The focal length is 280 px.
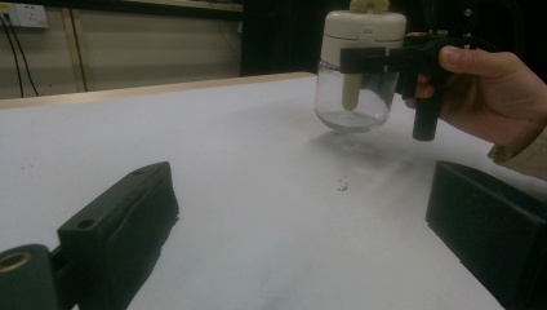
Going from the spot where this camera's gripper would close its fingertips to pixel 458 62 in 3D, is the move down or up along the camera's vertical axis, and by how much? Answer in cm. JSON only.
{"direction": "up", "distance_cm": 8.6}

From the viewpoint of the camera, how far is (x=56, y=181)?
22.4cm

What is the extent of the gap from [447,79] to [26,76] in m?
1.521

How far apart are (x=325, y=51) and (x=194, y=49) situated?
1.494 metres

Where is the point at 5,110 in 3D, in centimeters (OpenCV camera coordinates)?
(-29.5, -4.9, 30.7)

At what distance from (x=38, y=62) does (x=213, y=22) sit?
866 millimetres

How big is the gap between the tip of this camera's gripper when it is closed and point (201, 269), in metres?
0.104

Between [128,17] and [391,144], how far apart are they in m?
1.422

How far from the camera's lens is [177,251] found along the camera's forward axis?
0.602 ft

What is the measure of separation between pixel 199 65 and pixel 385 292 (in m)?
1.702

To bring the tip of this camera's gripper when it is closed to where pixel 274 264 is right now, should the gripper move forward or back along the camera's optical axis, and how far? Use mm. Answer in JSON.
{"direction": "forward", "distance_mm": 73}

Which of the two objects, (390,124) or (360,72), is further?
(390,124)

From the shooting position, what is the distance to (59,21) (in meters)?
1.166

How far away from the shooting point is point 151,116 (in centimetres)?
34.7

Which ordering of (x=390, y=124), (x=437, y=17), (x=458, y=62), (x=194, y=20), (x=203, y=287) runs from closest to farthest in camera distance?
(x=203, y=287), (x=458, y=62), (x=437, y=17), (x=390, y=124), (x=194, y=20)

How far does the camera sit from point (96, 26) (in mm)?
1259

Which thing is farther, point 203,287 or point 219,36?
point 219,36

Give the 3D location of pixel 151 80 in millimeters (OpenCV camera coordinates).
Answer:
(-670, -409, 1532)

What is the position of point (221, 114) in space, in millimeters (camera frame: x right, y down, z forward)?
(-72, -56, 384)

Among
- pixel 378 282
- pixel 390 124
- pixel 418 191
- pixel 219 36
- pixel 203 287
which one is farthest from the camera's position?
pixel 219 36

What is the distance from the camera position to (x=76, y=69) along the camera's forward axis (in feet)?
4.191

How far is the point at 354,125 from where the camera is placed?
31.3 cm

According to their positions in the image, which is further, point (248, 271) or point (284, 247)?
point (284, 247)

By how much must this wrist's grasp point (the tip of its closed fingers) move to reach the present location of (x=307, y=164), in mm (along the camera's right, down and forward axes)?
(27, 3, 192)

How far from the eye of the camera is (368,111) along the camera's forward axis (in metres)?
0.303

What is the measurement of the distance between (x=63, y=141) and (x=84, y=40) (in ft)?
4.190

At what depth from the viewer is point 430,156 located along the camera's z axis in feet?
1.215
